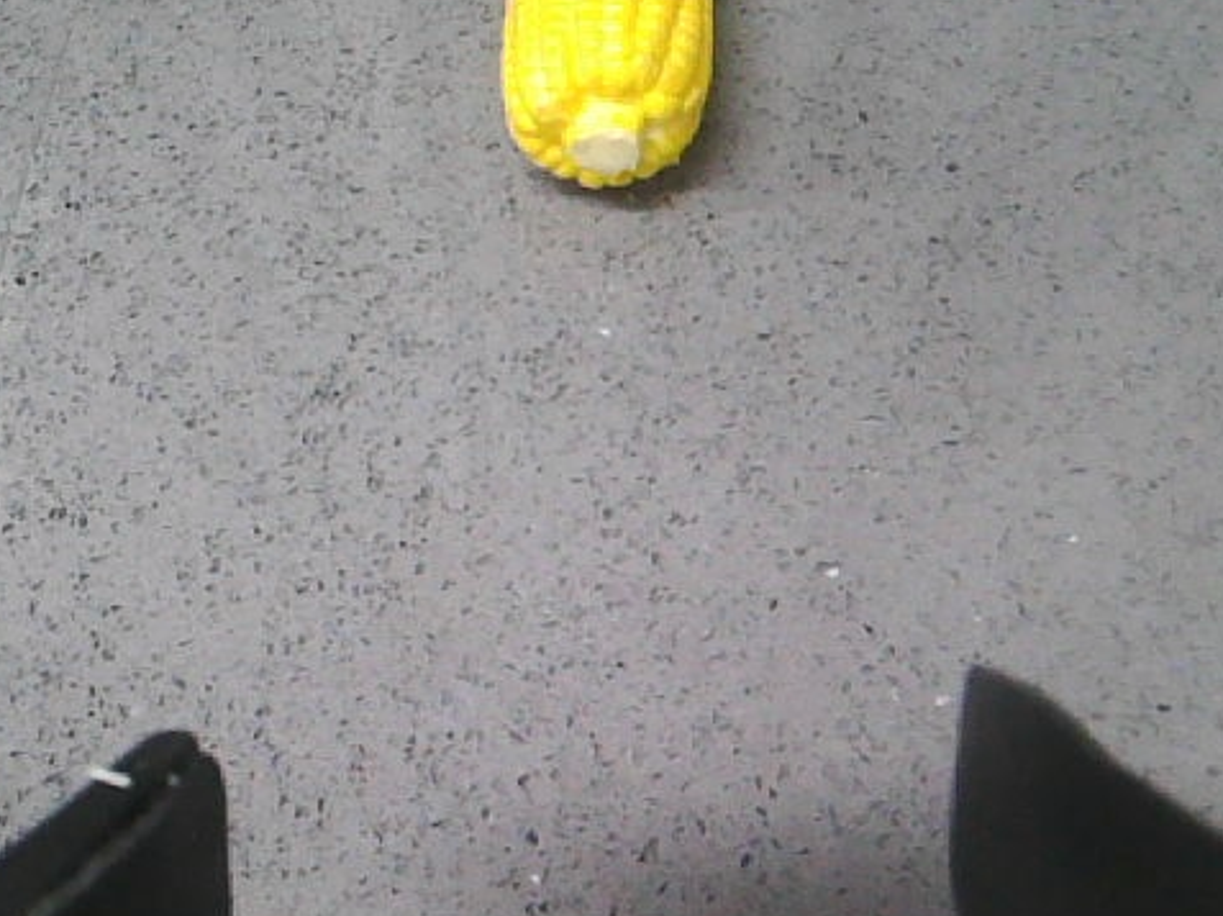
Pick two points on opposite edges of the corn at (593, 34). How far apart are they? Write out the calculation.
Real span ≈ 4.9 cm
Opposite edges: (506, 34), (711, 34)
Span in pixels = 711 − 506 = 205 px
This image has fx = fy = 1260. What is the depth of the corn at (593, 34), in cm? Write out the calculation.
Depth = focal length × real span / span in pixels = 1260 × 4.9 / 205 = 30.1 cm
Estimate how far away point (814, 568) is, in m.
0.273
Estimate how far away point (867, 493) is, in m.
0.282
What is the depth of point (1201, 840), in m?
0.088
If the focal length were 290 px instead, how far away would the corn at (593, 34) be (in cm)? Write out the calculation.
Depth = focal length × real span / span in pixels = 290 × 4.9 / 205 = 6.9 cm
